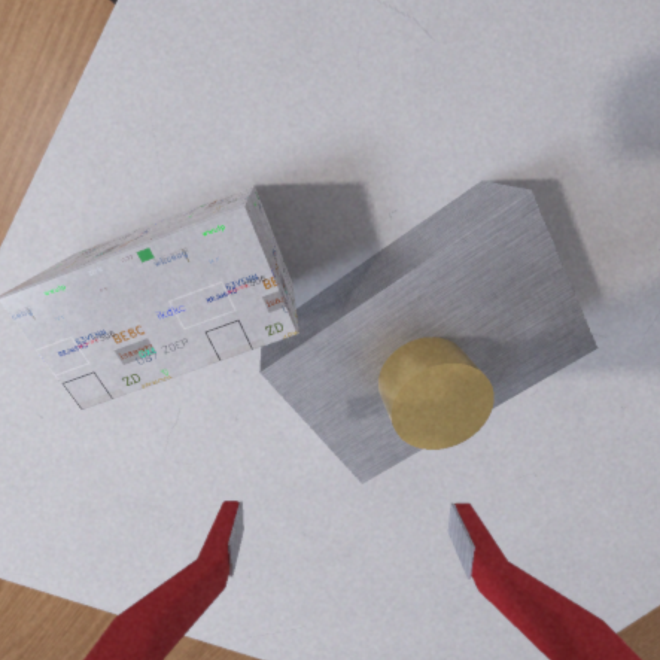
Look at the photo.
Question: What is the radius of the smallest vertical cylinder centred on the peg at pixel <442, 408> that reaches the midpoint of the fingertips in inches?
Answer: 1.8 inches

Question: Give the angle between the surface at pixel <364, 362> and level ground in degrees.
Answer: 0°

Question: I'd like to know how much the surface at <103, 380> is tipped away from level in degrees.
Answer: 0°

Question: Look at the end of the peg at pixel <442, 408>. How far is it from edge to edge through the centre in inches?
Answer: 1.7 inches

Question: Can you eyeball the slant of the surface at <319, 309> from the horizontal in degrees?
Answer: 90°

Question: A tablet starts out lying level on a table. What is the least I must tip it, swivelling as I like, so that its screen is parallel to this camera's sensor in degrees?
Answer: 26°

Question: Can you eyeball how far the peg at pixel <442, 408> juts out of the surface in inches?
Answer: 0.9 inches

